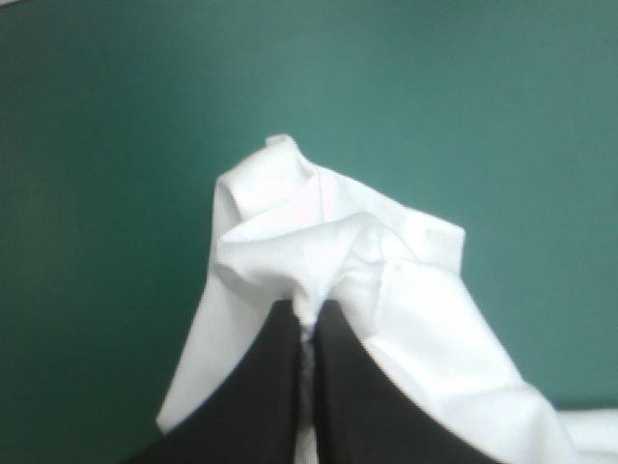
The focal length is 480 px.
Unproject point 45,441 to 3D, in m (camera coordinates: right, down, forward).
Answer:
(-0.088, 0.079, 0.164)

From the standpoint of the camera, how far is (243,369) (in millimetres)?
84

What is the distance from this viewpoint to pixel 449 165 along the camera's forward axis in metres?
0.185

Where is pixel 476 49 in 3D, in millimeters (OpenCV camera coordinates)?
(71, -66, 199)

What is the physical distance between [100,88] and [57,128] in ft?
0.078

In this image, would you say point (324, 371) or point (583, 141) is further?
point (583, 141)

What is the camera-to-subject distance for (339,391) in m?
0.077

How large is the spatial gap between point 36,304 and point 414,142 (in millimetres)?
155

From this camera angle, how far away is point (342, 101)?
0.195 metres

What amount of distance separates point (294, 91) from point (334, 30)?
3.3cm

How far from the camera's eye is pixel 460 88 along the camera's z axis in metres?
0.194

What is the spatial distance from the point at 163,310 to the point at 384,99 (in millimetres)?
119

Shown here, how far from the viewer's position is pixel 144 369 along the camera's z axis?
169 mm

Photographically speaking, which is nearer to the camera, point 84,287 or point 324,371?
point 324,371

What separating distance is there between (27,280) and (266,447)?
0.154 m

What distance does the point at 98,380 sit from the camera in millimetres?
169

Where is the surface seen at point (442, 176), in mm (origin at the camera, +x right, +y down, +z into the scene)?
(53, -12, 184)

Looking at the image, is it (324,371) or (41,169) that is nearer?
(324,371)

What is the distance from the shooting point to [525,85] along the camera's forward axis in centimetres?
19.3

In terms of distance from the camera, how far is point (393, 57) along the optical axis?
0.200 meters

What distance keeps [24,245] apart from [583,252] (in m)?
0.207
